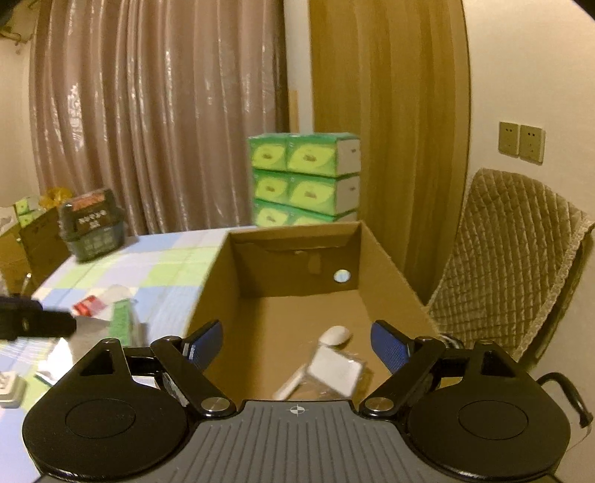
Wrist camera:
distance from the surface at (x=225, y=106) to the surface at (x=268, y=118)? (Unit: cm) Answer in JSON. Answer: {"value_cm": 24.0}
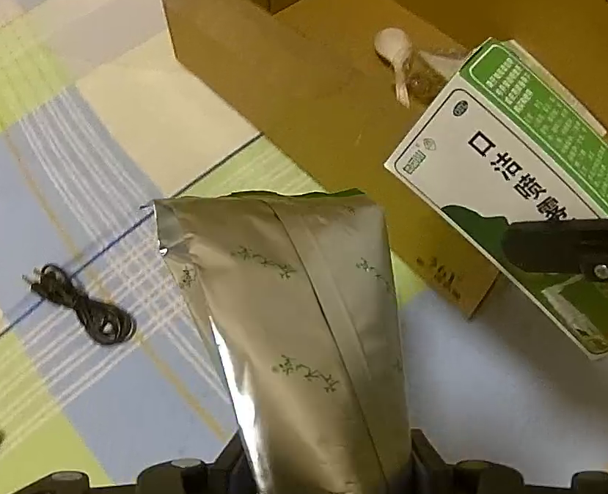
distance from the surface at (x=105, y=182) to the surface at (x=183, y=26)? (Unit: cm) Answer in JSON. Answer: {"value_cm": 13.2}
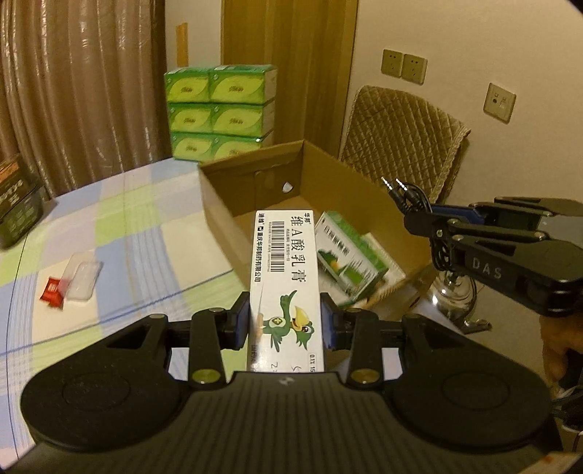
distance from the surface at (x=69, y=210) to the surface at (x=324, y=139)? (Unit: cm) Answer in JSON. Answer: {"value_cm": 86.9}
